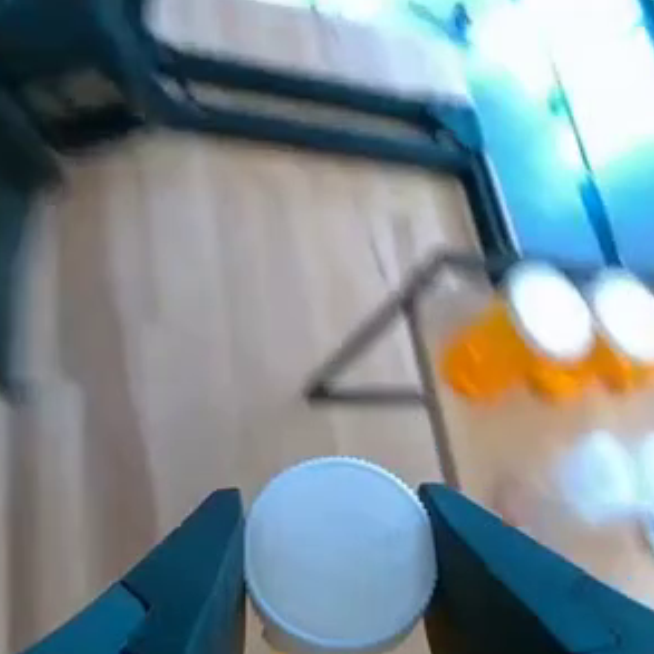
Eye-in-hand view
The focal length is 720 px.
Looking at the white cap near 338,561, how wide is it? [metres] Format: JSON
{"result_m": 0.025}
